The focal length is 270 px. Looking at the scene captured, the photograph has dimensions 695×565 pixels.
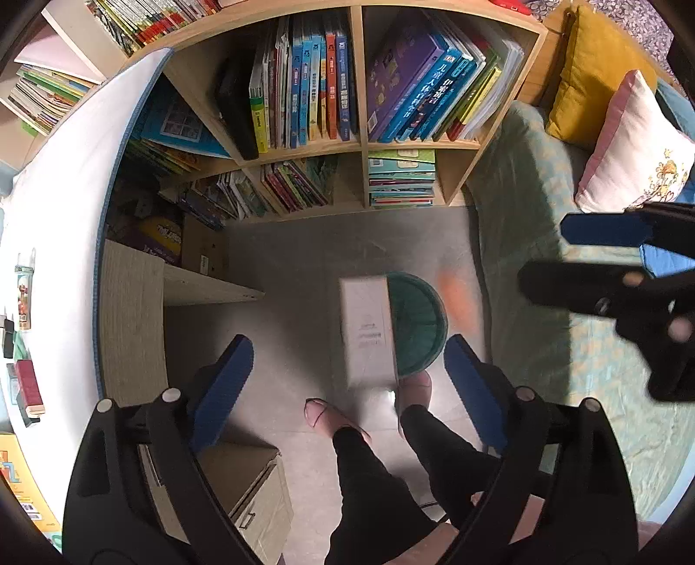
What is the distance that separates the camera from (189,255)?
669mm

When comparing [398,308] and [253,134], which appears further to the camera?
[398,308]

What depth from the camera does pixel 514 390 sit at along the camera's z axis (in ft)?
0.224

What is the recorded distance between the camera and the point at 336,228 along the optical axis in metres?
0.936

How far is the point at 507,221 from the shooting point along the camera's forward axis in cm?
64.3

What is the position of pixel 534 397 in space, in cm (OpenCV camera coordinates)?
(5.9, 4.0, 6.3)

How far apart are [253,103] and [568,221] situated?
51.9 centimetres

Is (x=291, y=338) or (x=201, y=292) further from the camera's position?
(x=291, y=338)

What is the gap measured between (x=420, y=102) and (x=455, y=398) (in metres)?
0.880

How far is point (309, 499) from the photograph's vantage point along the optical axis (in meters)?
0.745

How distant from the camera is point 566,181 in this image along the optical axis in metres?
0.428

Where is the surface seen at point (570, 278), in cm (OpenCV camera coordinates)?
(7.6, 0.2, 6.9)

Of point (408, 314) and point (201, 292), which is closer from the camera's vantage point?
point (201, 292)

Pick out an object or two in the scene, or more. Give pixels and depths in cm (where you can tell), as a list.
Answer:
- mustard pillow [595, 65]
- grey floor [282, 278]: 91.1 cm
- wooden bookshelf [360, 144]: 56.1 cm
- white perfume box [367, 330]
- white table [57, 208]
- green-covered bed [521, 208]: 56.3 cm

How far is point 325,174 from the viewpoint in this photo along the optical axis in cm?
88.4

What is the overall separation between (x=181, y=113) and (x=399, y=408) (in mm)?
1049

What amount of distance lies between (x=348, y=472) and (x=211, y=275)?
0.693 m

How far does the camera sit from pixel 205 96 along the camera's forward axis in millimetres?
368
